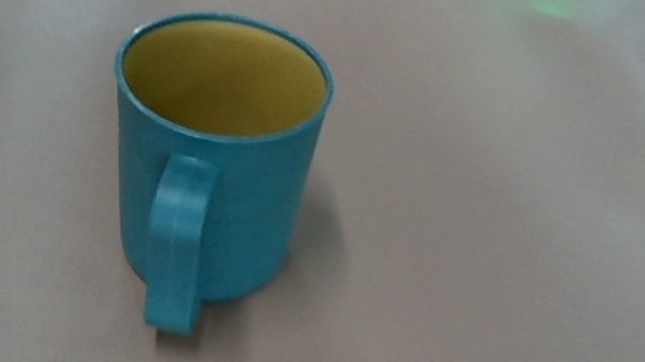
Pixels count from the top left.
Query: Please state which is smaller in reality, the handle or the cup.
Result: handle
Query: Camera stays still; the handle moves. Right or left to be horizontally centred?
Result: right
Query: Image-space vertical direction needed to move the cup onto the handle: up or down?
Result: down
